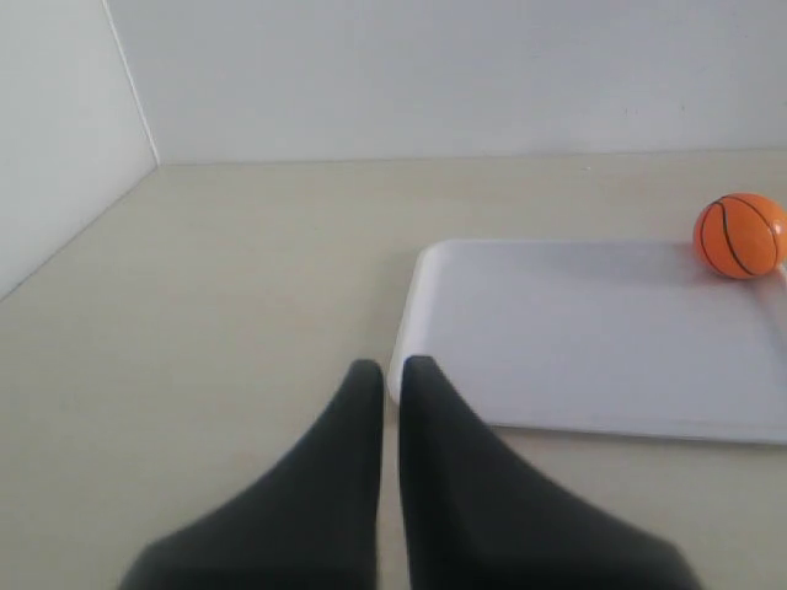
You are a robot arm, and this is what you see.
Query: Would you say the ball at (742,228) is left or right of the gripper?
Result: right
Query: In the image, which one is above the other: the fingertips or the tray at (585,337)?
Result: the tray at (585,337)
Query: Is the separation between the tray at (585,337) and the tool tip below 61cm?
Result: yep
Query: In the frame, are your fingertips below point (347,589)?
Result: nope
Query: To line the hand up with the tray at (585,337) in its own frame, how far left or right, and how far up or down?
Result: 4.9in to the right, 4.3in down
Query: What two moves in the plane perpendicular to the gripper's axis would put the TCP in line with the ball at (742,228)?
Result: 9.1in to the right, 1.8in down
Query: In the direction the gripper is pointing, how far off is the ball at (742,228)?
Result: 11.3in
